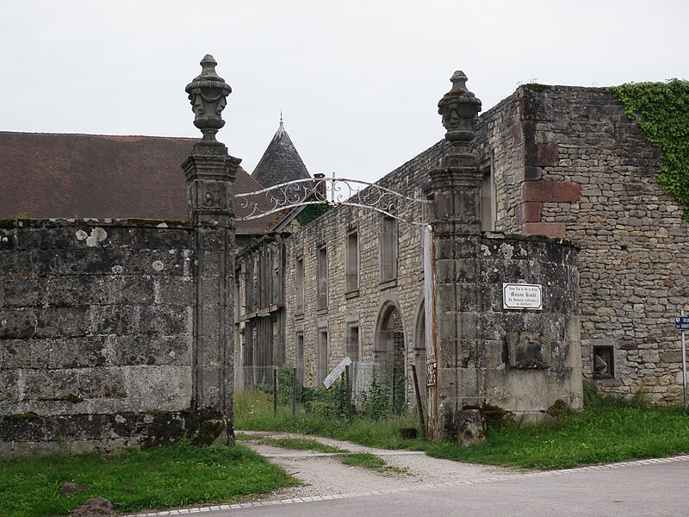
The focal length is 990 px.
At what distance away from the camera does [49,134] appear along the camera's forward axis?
36469 millimetres

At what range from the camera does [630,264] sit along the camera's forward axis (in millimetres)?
15555

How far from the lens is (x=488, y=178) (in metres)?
17.1

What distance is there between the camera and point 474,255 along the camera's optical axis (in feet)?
40.2

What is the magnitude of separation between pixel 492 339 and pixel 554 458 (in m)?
2.03

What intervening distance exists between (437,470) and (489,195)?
739 centimetres

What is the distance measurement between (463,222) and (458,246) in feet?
0.98

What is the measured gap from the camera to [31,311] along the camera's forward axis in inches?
407

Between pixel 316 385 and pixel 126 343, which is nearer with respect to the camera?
pixel 126 343

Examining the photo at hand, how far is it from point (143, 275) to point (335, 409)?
7.86 m

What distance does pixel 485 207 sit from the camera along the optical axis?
17141 mm

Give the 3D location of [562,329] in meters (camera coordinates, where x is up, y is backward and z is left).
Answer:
(-0.92, -12.81, -2.82)

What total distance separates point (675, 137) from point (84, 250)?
9.87 meters

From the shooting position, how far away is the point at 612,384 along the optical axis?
600 inches

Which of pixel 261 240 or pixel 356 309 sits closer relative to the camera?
pixel 356 309

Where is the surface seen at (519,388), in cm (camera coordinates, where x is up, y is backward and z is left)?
(-161, -1234, -218)

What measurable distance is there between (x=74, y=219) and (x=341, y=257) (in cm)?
1303

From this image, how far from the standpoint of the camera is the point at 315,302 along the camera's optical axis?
2570 cm

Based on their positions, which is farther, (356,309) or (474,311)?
(356,309)

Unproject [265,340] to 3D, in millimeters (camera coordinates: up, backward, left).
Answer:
(-2568, -31000, 2460)

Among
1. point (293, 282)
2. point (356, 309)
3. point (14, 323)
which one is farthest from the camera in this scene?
point (293, 282)

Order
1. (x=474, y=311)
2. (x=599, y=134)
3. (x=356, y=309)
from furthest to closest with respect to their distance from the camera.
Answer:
(x=356, y=309) > (x=599, y=134) > (x=474, y=311)

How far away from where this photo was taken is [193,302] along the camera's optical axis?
424 inches
